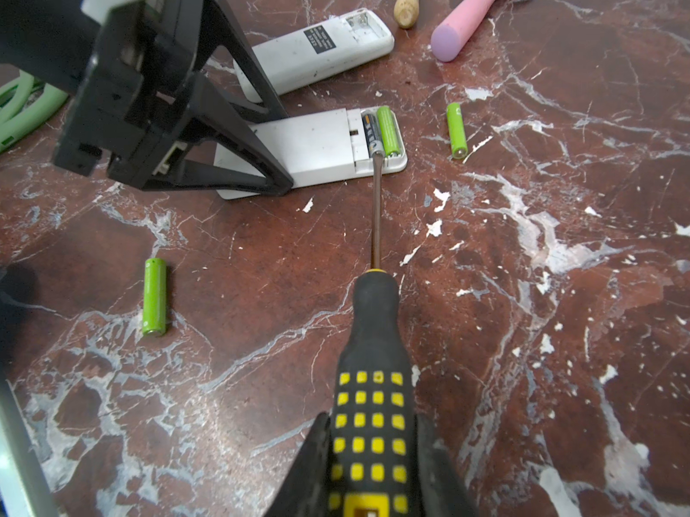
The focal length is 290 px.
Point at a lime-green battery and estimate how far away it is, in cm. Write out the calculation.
Location: (156, 266)
Endpoints: (154, 258), (154, 335)
Size in pixels = 335 - 258 = 77 px
True size ≈ 4.4 cm
Distance = focal length · true size / size in pixels = 290 · 4.4 / 77 = 16.6 cm
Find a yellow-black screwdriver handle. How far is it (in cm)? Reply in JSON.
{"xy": [371, 487], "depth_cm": 6.2}
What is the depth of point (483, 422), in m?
0.134
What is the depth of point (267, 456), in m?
0.134
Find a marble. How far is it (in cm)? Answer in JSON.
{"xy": [587, 257], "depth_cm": 16.5}
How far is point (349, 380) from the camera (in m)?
0.076
